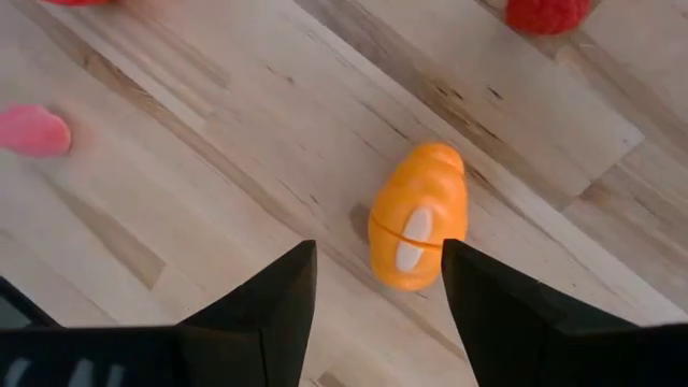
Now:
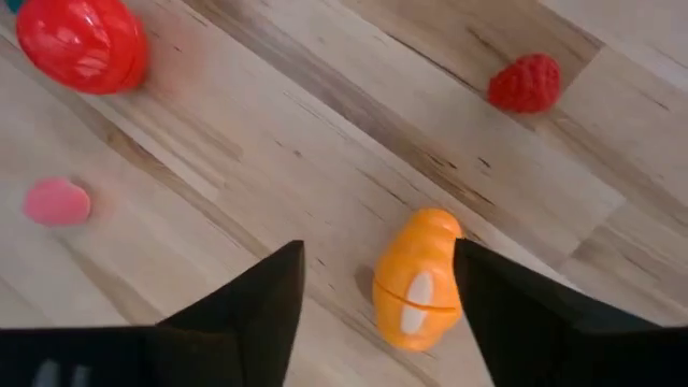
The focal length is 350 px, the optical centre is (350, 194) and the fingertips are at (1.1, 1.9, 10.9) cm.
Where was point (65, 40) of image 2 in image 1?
out of view
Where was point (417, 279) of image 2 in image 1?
[415, 215]
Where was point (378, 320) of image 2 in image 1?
[372, 259]
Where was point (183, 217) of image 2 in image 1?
[169, 150]
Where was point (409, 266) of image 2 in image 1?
[407, 202]
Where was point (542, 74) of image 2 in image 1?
out of view
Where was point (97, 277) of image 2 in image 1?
[86, 216]
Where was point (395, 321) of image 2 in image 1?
[390, 259]
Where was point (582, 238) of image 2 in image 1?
[592, 178]
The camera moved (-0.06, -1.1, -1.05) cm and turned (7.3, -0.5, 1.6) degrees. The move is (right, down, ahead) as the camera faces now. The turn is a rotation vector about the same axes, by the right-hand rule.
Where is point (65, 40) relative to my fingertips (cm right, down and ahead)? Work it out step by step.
Same point in image 1: out of view, so can't triangulate
Depth by eye: about 16.8 cm
Right of the camera: about -13.9 cm
Down from the camera: about -7.5 cm
Offset = (right, down, depth) - fingertips = (-13.9, -7.5, 16.8) - (1.1, 1.9, 10.9) = (-15.0, -9.4, 5.9) cm
Between the fingers? no
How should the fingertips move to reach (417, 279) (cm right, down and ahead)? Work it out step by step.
Same point in image 1: (415, 215)
Lens distortion: small
With the camera's turn undone = (415, 215) rotated by (-7.3, 0.5, -1.6) degrees = (420, 258)
Parallax in y = 258 - 279 = -21 px
Pixels from centre = 258 - 194 = 64 px
Depth = (focal length * move down - pixels from centre * move ahead) / parallax = (350 * (-1.1) - 64 * (-1.05)) / (-21) = (-385 - (-67.2)) / (-21) = -317.8 / (-21) = 15.1 cm
Right of the camera = (x - centre x) * depth / focal length = (417 - 350) * 15.1 / 350 = 2.9 cm
Down from the camera = (y - centre y) * depth / focal length = (279 - 194) * 15.1 / 350 = 3.7 cm
Offset = (right, down, depth) - fingertips = (2.9, 3.7, 15.1) - (1.1, 1.9, 10.9) = (1.8, 1.8, 4.2) cm
Between the fingers? no
